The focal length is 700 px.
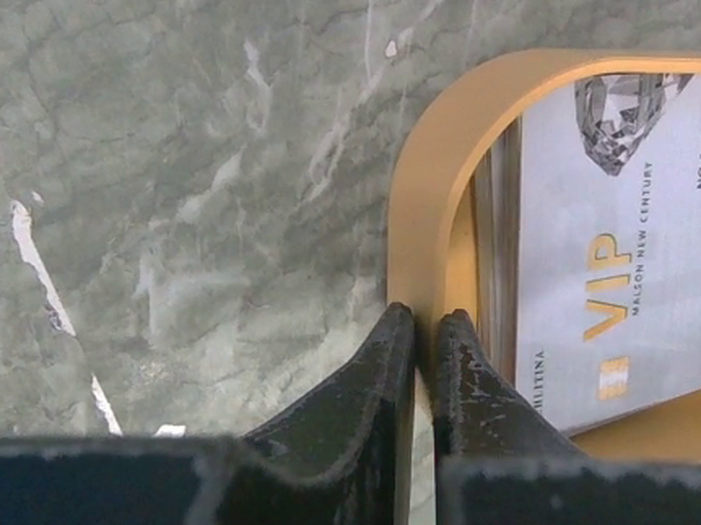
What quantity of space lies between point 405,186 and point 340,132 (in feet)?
0.08

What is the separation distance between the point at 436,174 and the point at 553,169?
28 millimetres

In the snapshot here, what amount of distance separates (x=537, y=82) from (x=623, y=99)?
0.03 m

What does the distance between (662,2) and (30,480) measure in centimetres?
18.5

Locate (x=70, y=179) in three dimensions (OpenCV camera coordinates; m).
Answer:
(-0.056, -0.017, 0.151)

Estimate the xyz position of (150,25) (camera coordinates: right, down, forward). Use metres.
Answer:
(-0.039, -0.047, 0.145)

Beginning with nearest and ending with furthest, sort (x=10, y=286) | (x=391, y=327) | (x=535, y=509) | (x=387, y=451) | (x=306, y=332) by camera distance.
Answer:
(x=535, y=509), (x=387, y=451), (x=391, y=327), (x=10, y=286), (x=306, y=332)

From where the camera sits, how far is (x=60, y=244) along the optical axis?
0.509 ft

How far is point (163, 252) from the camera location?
161 mm

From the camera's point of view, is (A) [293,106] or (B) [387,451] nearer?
(B) [387,451]

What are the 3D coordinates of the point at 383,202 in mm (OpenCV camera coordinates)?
(8, -15, 171)

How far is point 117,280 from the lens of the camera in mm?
161

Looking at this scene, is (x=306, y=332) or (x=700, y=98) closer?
(x=700, y=98)

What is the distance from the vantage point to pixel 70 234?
0.508 ft

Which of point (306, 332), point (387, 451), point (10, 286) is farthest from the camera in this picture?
point (306, 332)

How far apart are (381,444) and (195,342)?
97 millimetres

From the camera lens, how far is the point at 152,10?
0.473 feet

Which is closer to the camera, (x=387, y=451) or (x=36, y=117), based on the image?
(x=387, y=451)

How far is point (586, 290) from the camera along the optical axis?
0.512 feet

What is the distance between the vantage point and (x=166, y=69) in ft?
0.49

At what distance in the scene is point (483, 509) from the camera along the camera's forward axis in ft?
0.11

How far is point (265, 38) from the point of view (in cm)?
15.1

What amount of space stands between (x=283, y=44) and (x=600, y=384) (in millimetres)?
109
